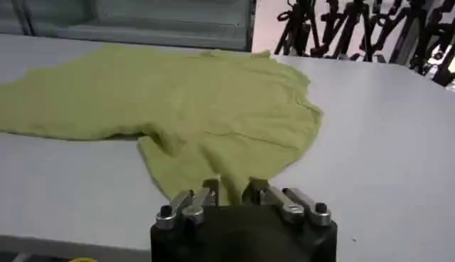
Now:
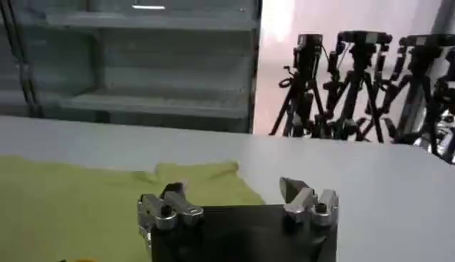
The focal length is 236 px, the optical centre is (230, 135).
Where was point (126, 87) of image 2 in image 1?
[121, 19]
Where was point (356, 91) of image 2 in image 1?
[353, 25]
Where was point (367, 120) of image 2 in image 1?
[360, 56]
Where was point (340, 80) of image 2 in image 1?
[339, 11]
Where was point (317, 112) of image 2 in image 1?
[313, 46]
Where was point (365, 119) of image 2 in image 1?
[359, 55]
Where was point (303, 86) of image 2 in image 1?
[302, 17]
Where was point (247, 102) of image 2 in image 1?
[245, 35]
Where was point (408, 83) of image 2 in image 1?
[405, 16]
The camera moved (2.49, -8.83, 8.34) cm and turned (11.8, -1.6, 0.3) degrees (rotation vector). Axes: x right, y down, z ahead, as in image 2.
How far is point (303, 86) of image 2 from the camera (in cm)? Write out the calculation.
Match in image 1: (302, 17)
Lens distortion: small
With the camera's turn undone = (302, 17) rotated by (-11.8, 1.6, -0.3) degrees = (303, 72)
Parallax in y = 72 − 86 = -14 px
Pixels from centre = 72 − 135 = -63 px
Depth = (focal length × move down − pixels from centre × move ahead) / parallax = (236 × (-8.83) − (-63) × 8.34) / (-14) = (-2083.88 − (-525.42)) / (-14) = -1558.46 / (-14) = 111.3 cm
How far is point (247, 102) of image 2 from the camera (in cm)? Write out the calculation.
Match in image 1: (245, 35)
Lens distortion: small
With the camera's turn undone = (245, 35) rotated by (-11.8, 1.6, -0.3) degrees = (250, 88)
Parallax in y = 88 − 102 = -14 px
Pixels from centre = 88 − 135 = -47 px
Depth = (focal length × move down − pixels from centre × move ahead) / parallax = (236 × (-8.83) − (-47) × 8.34) / (-14) = (-2083.88 − (-391.98)) / (-14) = -1691.9 / (-14) = 120.9 cm
